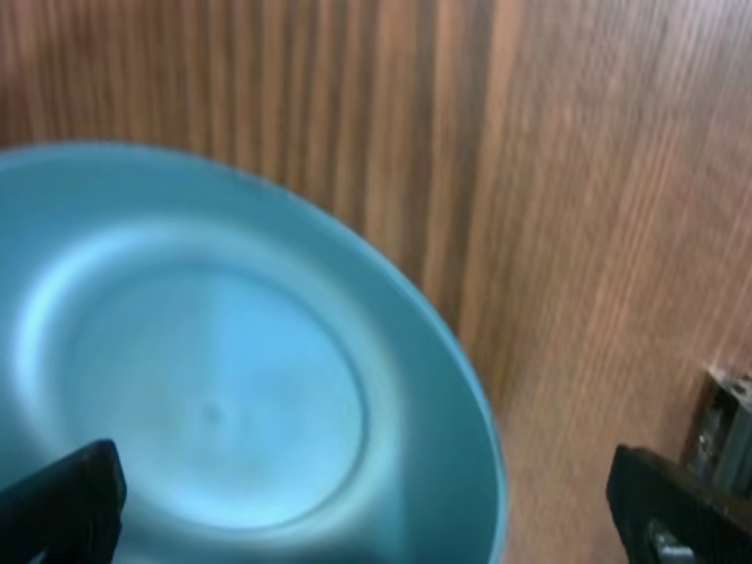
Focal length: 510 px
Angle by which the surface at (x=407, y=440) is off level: 17°
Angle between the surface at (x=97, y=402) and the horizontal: 11°
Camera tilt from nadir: 19°
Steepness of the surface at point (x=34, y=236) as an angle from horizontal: 26°
